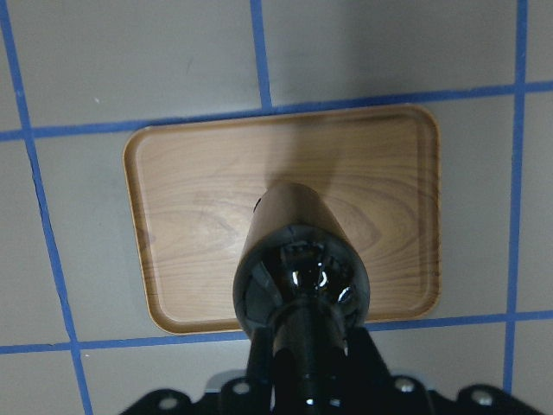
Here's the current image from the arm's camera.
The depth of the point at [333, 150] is 40 cm.
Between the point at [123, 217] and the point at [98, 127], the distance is 9 cm.
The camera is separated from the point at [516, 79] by 38 cm.
